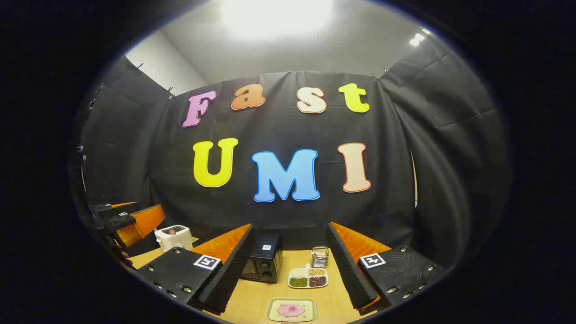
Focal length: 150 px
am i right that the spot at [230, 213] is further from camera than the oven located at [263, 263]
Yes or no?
yes

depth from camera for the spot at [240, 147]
0.785 m or so.

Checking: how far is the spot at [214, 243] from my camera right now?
It's 0.095 m away.

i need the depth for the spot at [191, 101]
Somewhere near 0.764 m.

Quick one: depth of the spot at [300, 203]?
It's about 0.723 m away.

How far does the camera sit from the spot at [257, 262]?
About 0.375 m.

